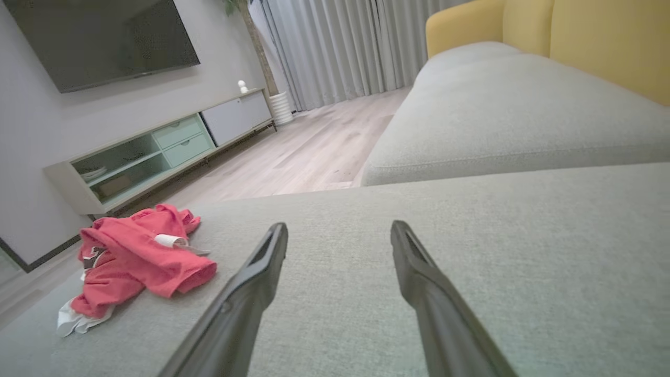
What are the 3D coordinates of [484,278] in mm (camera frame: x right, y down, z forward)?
(104, 49, 179)

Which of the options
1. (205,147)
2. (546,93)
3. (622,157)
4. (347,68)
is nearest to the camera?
(622,157)

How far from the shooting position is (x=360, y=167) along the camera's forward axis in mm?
1408

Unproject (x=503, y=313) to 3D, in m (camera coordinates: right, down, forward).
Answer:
(0.102, 0.064, 0.155)

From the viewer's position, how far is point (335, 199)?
35.9 cm

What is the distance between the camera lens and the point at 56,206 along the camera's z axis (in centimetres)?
157.0

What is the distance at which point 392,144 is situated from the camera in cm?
56.9

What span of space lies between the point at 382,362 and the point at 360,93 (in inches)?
147.08

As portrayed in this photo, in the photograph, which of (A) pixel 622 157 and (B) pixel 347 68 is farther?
(B) pixel 347 68

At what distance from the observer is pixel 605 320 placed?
13.5 centimetres

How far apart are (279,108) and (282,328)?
3292 millimetres

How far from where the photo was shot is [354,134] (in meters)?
2.012

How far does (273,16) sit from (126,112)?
239.6 centimetres

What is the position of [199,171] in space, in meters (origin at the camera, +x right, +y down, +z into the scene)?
(-1.271, -0.355, 2.394)

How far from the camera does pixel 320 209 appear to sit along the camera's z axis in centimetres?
34.2

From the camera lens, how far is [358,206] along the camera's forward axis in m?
0.325

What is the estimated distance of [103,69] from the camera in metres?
1.718

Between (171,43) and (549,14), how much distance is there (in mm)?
2658

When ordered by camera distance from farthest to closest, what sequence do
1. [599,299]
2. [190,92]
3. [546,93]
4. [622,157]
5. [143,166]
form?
[190,92] > [143,166] > [546,93] > [622,157] > [599,299]

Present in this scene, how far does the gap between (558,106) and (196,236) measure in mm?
674

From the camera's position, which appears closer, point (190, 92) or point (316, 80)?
point (190, 92)

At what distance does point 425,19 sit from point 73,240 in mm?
3776

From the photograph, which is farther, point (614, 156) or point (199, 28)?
point (199, 28)
